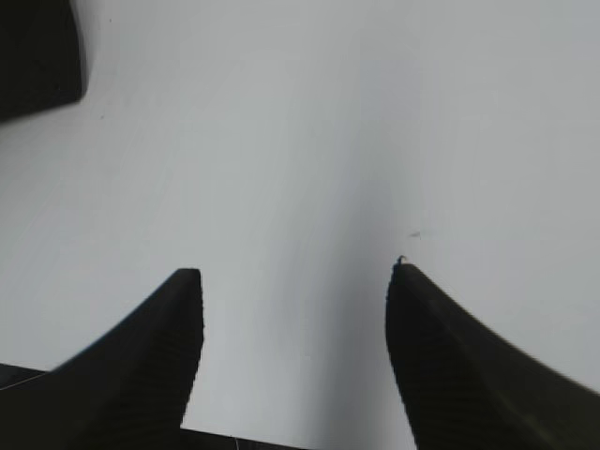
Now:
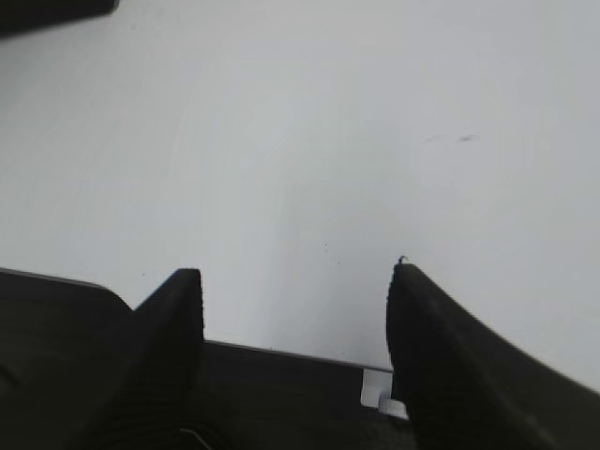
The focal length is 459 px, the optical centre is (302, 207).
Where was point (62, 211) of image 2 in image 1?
[49, 305]
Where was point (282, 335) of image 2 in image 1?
[243, 420]
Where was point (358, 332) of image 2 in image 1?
[307, 418]
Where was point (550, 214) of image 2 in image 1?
[485, 308]
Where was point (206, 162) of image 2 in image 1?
[176, 255]
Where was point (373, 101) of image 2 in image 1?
[333, 190]
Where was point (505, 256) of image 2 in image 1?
hidden
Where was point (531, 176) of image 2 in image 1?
[472, 270]
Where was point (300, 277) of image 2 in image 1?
[259, 368]
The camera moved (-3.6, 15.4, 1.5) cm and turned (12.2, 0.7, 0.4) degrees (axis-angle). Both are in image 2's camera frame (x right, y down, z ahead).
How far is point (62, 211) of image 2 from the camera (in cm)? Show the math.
In image 1: (49, 305)
Lens distortion: small
Corrected for the turn = (49, 305) rotated by (-12.2, -0.7, -0.4) degrees = (24, 417)
Disparity in y = 417 − 211 = 206 px
Pixels from centre = 417 − 207 = 210 px
Depth = (focal length × move down − pixels from centre × move ahead) ÷ disparity = (459 × 15.4 − 210 × 1.5) ÷ 206 = (7068.6 − 315) ÷ 206 = 6753.6 ÷ 206 = 32.8 cm
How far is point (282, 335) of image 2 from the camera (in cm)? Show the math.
In image 1: (243, 420)
Lens distortion: small
Corrected for the turn = (243, 420) rotated by (-12.2, -0.7, -0.4) degrees = (231, 555)
Disparity in y = 555 − 335 = 220 px
Pixels from centre = 555 − 207 = 348 px
Depth = (focal length × move down − pixels from centre × move ahead) ÷ disparity = (459 × 15.4 − 348 × 1.5) ÷ 220 = (7068.6 − 522) ÷ 220 = 6546.6 ÷ 220 = 29.8 cm
